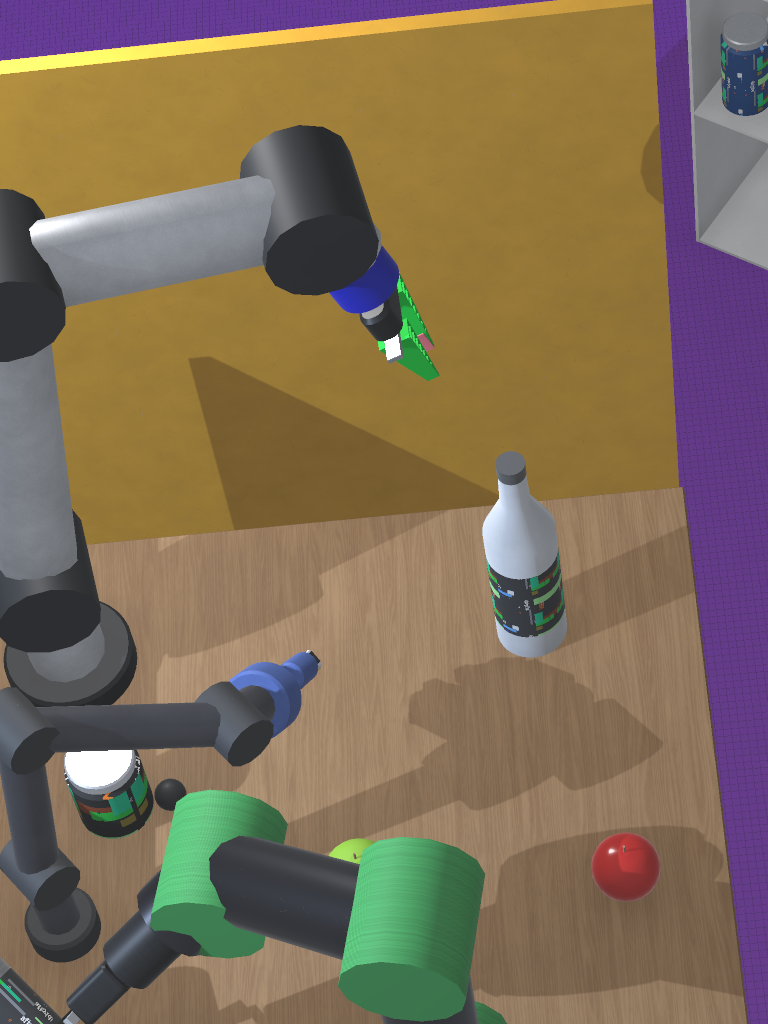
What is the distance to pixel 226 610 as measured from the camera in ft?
10.607

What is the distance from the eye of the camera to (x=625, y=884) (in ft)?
9.594

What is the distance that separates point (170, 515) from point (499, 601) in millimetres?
800

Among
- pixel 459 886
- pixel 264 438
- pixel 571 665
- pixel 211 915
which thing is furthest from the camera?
pixel 264 438

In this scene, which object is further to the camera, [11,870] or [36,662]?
[36,662]

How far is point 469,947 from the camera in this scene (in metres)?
2.463

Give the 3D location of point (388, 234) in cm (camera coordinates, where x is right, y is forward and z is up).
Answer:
(0.5, 334.9, 31.7)

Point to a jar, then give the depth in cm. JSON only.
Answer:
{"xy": [109, 791], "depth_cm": 300.3}

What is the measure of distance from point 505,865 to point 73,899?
0.442 m

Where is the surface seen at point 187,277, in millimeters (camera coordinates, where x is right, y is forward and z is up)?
(-182, 2720, 218)

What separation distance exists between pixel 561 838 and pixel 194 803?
47.1 cm

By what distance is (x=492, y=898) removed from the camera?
9.804ft

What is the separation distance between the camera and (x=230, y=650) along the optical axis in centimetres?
320.2

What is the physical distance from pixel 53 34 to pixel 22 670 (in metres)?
1.967

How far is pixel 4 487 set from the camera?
288.6 cm

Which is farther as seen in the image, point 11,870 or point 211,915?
point 11,870

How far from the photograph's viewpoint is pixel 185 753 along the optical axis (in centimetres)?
313.1

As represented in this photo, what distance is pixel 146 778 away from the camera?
120.53 inches
